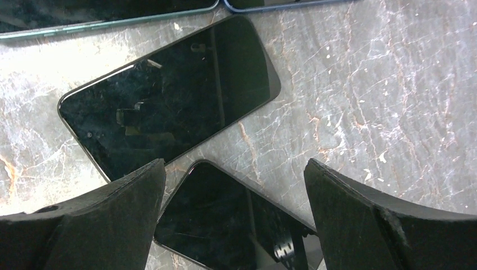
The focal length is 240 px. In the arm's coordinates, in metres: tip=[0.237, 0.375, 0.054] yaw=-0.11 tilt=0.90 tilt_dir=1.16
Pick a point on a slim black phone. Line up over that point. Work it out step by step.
Slim black phone: pixel (143, 113)
Going straight down, the gripper lands at: (215, 155)
Gap right in the picture ≈ -0.053 m
Gap up in the picture ≈ 0.031 m
Picture right, in the arm's axes = (cos(yaw), sin(yaw)) = (cos(-0.11), sin(-0.11)) = (0.994, -0.110)
Picture up, in the arm's axes = (-sin(yaw), cos(yaw)) = (0.110, 0.994)
Move = gap right × picture right + gap up × picture up = -0.053 × (0.994, -0.110) + 0.031 × (0.110, 0.994) = (-0.049, 0.037) m
New position = tip + move = (0.237, 0.375) + (-0.049, 0.037) = (0.188, 0.412) m
Length of the move = √((-0.049)² + 0.037²) = 0.061 m
Lined up before the move (within 0.02 m)? 0.061 ≥ 0.02, so no
